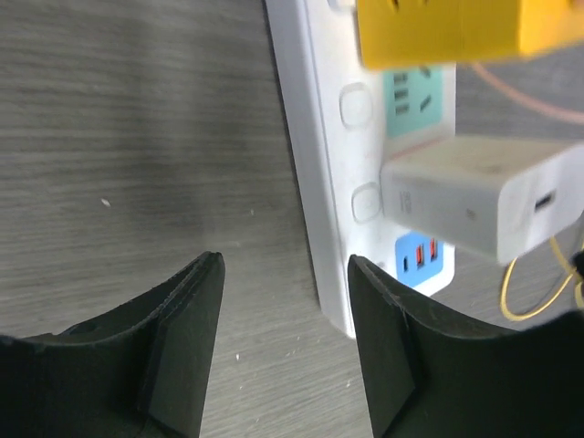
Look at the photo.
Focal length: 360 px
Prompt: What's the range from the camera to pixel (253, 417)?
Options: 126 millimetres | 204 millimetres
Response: 204 millimetres

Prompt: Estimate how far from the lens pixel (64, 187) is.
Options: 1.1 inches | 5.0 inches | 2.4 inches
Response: 5.0 inches

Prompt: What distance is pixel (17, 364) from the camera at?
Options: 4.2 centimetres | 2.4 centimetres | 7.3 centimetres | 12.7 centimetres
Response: 4.2 centimetres

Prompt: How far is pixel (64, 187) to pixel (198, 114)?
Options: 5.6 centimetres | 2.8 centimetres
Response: 5.6 centimetres

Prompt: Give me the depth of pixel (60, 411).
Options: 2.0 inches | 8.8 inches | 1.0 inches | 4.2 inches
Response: 2.0 inches

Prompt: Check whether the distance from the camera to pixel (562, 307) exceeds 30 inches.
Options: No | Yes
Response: No

